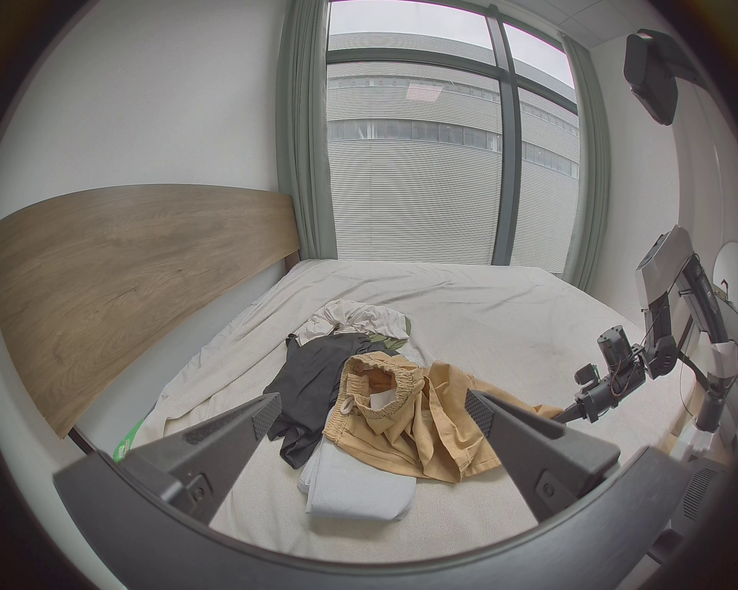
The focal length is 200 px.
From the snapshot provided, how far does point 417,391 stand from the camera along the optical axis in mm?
283

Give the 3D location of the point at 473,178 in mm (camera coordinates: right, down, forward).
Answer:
(804, -899, 1286)

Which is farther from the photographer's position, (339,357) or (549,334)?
(549,334)

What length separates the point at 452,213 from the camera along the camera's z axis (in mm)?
1394

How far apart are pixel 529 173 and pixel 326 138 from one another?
1.556m

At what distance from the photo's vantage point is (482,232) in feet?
4.727

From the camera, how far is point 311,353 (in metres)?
0.442

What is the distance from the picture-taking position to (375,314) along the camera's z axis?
0.625 meters

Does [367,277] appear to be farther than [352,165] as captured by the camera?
No

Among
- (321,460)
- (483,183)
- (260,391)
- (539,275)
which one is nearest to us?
(321,460)

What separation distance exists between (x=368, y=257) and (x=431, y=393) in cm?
129.9

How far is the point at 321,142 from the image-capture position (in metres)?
1.060

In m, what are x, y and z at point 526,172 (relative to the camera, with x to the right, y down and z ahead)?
(1.238, -0.970, 1.152)

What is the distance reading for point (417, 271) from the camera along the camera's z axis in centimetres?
116.8

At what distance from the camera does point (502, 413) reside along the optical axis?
6.4 cm

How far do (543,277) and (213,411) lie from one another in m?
1.792

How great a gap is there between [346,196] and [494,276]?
3.792ft

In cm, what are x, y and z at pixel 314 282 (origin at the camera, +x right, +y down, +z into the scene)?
(-26.9, -6.5, 97.8)

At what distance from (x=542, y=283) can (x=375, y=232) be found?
3.938 ft

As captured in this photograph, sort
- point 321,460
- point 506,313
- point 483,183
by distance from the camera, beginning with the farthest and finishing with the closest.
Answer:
point 483,183
point 506,313
point 321,460

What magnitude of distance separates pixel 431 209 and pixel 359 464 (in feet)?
5.044

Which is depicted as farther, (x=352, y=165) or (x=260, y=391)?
(x=352, y=165)

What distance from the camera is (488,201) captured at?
1.350 metres
